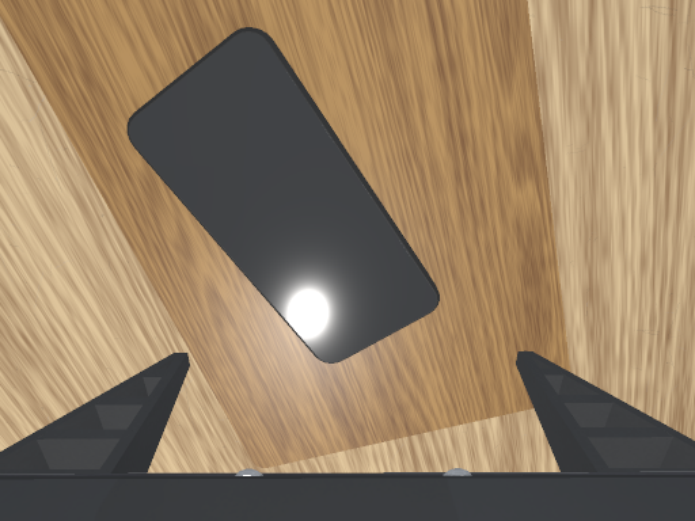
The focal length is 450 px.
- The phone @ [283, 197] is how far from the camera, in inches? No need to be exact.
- 8 inches
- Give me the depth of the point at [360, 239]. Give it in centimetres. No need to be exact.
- 21 centimetres
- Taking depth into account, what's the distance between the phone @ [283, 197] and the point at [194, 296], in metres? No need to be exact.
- 0.08 metres
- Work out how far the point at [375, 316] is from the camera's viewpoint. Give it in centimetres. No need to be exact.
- 23 centimetres
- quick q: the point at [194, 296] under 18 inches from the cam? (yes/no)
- yes
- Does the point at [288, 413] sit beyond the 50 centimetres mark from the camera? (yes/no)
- no
